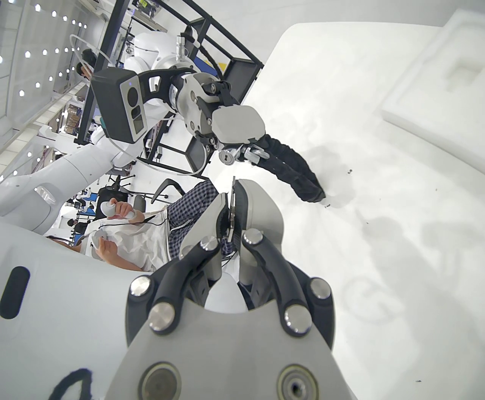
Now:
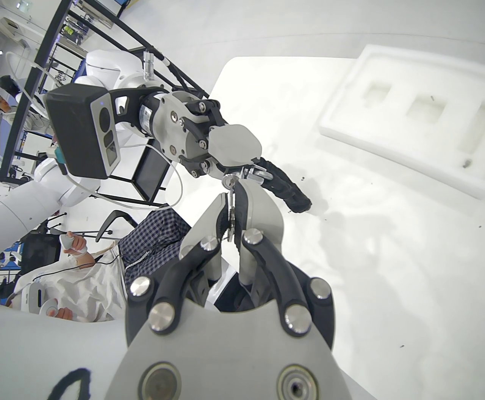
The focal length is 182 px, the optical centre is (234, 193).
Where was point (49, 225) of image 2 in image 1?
[121, 184]
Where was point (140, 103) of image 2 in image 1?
[170, 82]
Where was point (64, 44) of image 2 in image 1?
[139, 18]
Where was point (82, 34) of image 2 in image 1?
[154, 6]
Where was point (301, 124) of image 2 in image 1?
[360, 106]
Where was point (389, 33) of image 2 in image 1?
out of view
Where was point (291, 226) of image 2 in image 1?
[325, 223]
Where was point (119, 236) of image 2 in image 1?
[171, 201]
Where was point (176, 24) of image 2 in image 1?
out of view
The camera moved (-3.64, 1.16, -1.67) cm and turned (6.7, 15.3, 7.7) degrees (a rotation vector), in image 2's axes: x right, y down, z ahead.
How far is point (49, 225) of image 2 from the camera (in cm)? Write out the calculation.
In image 1: (121, 184)
Lens distortion: too large to triangulate
Depth ≈ 329.9 cm
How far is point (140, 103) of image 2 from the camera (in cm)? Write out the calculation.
In image 1: (170, 82)
Lens distortion: small
Corrected for the turn = (170, 82) rotated by (-6.7, -15.3, -7.7) degrees = (100, 109)
Shift in x = 100 − 140 = -40 px
Pixels from centre = 100 − 234 = -134 px
Depth = (focal length × move right − pixels from centre × move ahead) ÷ shift = (182 × (-3.64) − (-134) × (-1.67)) ÷ (-40) = (-662.48 − 223.78) ÷ (-40) = -886.26 ÷ (-40) = 22.2 cm
